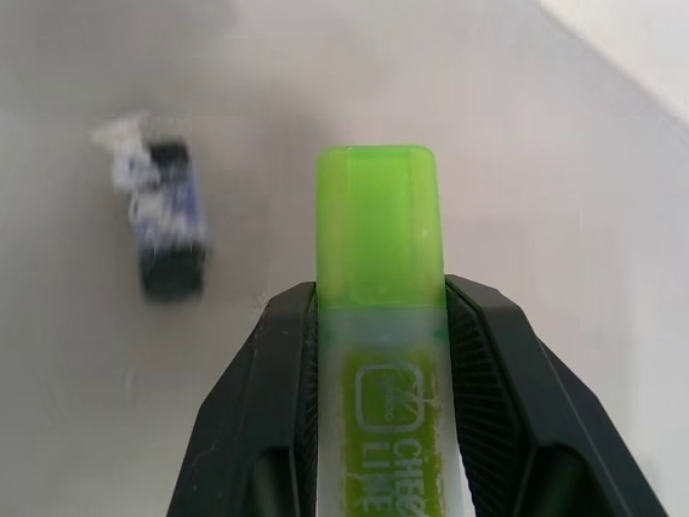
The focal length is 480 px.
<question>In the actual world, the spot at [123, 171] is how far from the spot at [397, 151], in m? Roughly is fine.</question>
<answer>0.08 m or so.</answer>
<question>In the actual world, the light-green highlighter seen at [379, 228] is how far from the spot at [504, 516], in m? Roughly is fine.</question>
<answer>0.05 m or so.</answer>
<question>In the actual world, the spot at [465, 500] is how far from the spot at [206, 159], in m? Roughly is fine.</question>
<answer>0.11 m or so.</answer>
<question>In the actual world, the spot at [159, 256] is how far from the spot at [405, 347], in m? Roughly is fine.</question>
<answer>0.08 m or so.</answer>
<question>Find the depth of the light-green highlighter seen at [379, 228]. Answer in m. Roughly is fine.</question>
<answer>Looks like 0.09 m.</answer>
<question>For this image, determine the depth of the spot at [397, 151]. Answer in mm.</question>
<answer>It's roughly 94 mm from the lens.</answer>
